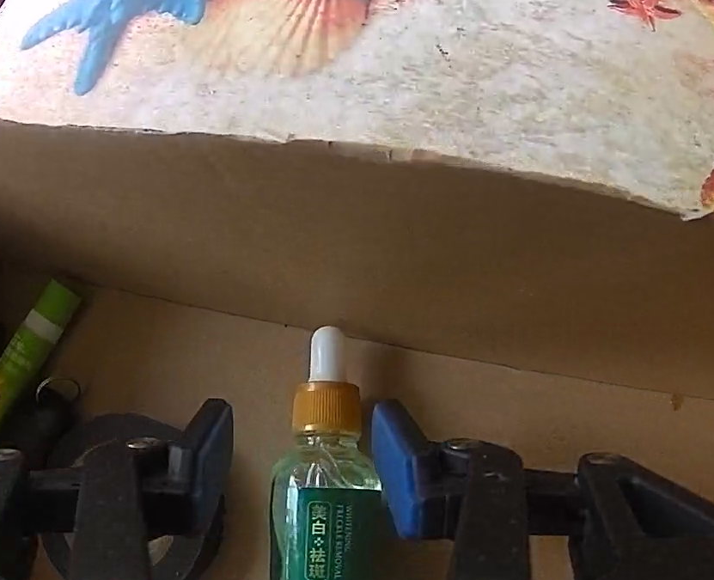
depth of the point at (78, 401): 0.233 meters
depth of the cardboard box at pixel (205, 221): 0.159 meters
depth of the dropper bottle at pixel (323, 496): 0.170 meters
